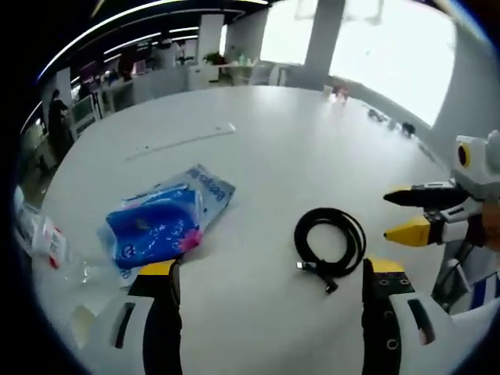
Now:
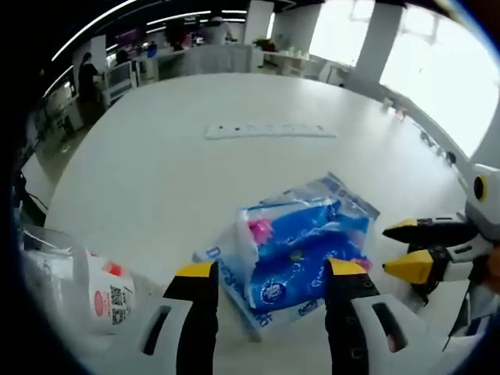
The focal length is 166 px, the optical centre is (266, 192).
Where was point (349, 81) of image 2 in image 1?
[299, 79]
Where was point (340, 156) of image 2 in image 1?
[226, 148]
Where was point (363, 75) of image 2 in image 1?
[312, 70]
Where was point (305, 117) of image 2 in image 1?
[209, 122]
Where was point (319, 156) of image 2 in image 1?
[204, 153]
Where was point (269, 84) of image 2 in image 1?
[194, 100]
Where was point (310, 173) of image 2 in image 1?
[187, 169]
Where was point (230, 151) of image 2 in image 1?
[136, 165]
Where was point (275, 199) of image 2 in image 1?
[148, 192]
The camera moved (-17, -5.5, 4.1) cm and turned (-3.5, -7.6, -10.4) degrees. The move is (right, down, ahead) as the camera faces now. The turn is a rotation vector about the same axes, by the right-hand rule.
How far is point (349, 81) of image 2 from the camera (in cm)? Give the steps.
In image 1: (299, 79)
Lens distortion: too large to triangulate
Depth by eye ≈ 191.4 cm
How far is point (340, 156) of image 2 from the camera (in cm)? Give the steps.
In image 1: (226, 148)
Lens distortion: too large to triangulate
Depth by eye ≈ 30.8 cm
